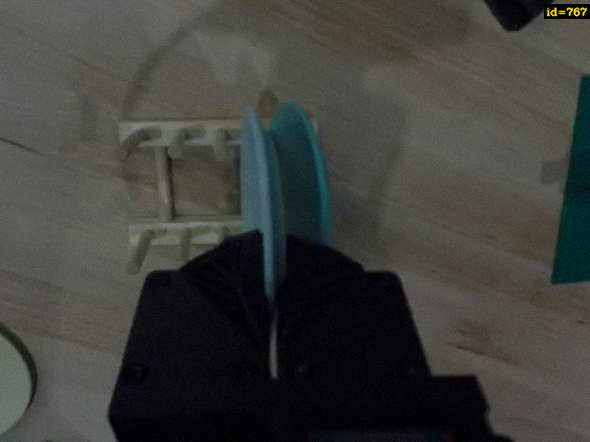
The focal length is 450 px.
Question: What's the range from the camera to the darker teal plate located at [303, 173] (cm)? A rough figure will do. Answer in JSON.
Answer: {"estimate_cm": 22}

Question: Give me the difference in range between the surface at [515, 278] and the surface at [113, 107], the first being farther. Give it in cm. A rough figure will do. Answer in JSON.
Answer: {"estimate_cm": 9}

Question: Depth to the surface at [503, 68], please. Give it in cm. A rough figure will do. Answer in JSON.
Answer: {"estimate_cm": 31}

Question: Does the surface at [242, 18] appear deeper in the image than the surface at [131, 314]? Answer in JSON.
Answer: {"estimate": false}

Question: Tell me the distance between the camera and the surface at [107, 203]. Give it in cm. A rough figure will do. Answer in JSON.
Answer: {"estimate_cm": 30}

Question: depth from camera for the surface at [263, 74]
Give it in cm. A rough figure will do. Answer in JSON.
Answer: {"estimate_cm": 29}

